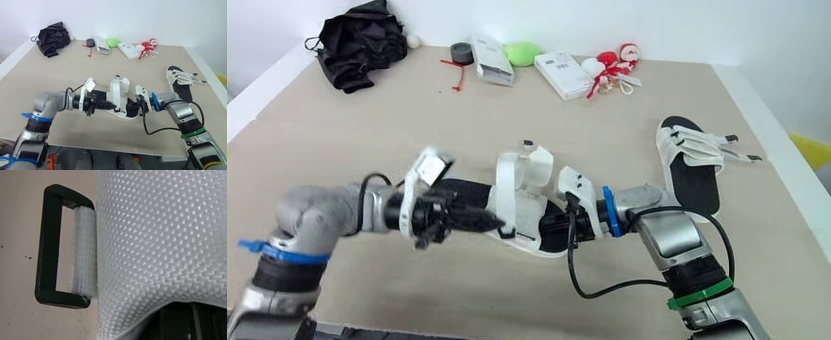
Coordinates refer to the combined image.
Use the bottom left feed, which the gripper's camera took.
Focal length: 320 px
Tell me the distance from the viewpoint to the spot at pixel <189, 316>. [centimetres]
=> about 6.3 cm
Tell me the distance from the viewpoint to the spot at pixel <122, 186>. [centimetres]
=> about 8.6 cm
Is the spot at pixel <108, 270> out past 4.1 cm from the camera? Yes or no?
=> yes
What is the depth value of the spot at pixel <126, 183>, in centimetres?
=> about 8.6 cm
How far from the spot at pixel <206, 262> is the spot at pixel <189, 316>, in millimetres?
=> about 12 mm
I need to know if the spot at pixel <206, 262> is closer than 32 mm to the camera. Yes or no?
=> no
